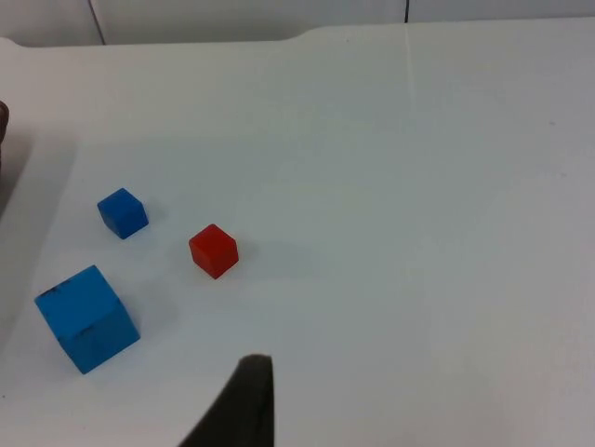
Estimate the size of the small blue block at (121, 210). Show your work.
True size ≈ 3.9 cm
Endpoints: (111, 195), (135, 232)
Apparent size = √((135 − 111)² + (232 − 195)²) = 44 px
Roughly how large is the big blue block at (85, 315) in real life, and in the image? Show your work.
True size ≈ 6.6 cm
Endpoints: (65, 282), (111, 356)
Apparent size = √((111 − 65)² + (356 − 282)²) = 87 px
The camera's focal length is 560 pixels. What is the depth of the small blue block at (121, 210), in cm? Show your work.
Depth = focal length × true size / apparent size = 560 × 3.9 / 44 = 49.6 cm
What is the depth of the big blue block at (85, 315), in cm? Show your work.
Depth = focal length × true size / apparent size = 560 × 6.6 / 87 = 42.5 cm
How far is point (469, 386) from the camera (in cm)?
40.6
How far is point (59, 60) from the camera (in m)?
0.72
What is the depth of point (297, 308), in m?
0.46
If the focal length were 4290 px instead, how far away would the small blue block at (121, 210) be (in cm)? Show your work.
Depth = focal length × true size / apparent size = 4290 × 3.9 / 44 = 380.2 cm
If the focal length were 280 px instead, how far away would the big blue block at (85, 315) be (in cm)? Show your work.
Depth = focal length × true size / apparent size = 280 × 6.6 / 87 = 21.2 cm
